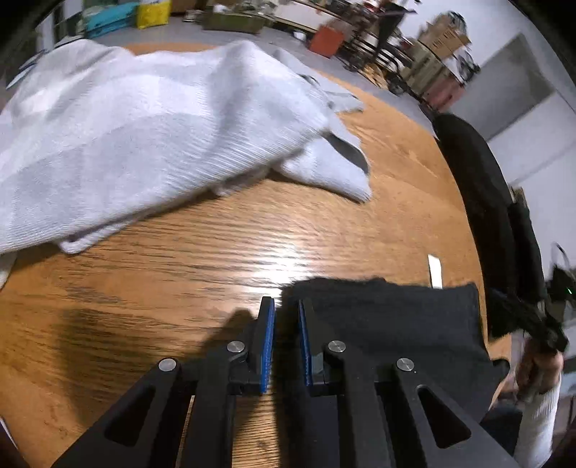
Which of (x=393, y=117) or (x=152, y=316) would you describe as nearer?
(x=152, y=316)

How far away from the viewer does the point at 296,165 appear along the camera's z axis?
0.544 feet

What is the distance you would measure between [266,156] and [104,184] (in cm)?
10.4

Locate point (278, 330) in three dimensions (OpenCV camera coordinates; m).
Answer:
(-0.005, 0.058, 0.137)

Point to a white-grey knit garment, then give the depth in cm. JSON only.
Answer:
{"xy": [144, 133], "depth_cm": 10.5}

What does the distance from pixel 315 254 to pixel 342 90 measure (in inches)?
10.04

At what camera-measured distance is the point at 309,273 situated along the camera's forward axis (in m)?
0.158

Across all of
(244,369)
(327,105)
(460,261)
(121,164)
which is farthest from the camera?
(460,261)

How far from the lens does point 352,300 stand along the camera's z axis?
0.164 m

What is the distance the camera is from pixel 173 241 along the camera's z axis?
0.130 meters

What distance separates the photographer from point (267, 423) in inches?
4.38

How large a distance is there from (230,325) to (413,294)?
0.561 feet

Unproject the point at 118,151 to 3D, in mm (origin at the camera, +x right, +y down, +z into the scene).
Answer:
(-102, -55, 97)

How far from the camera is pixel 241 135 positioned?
0.122 metres

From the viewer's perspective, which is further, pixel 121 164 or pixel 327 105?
pixel 327 105

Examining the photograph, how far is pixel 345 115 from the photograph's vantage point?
0.254 meters

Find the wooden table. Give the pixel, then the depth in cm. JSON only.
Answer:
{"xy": [216, 245], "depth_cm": 14.0}

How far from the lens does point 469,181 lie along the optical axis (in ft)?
1.114

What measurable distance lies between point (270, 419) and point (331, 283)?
110 millimetres

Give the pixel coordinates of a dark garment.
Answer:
[392, 320]
